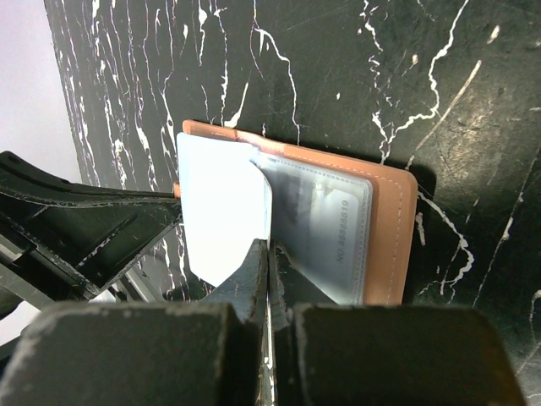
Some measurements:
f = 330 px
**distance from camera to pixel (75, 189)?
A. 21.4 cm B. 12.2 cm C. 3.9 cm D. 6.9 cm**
A

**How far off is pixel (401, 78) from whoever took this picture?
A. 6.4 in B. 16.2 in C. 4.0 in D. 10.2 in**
C

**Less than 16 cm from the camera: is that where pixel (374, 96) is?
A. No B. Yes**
B

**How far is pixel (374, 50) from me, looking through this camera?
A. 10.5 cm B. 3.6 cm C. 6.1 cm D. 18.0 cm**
A

